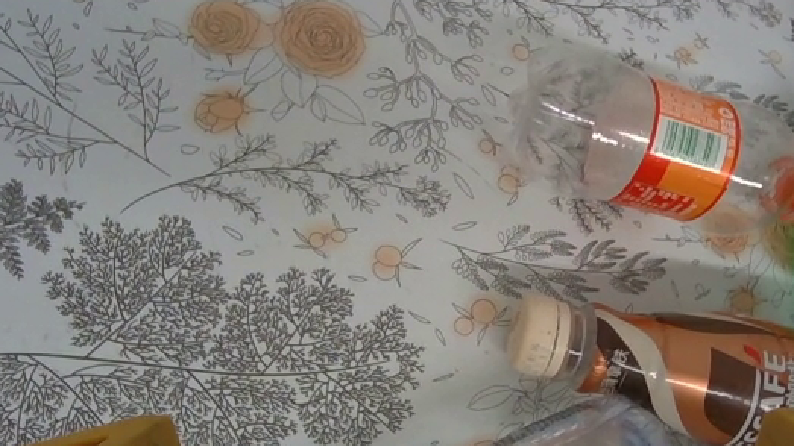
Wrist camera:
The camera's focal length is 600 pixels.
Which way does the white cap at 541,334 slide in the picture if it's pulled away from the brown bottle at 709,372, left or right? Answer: Left.
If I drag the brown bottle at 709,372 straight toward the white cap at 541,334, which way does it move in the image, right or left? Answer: Left.
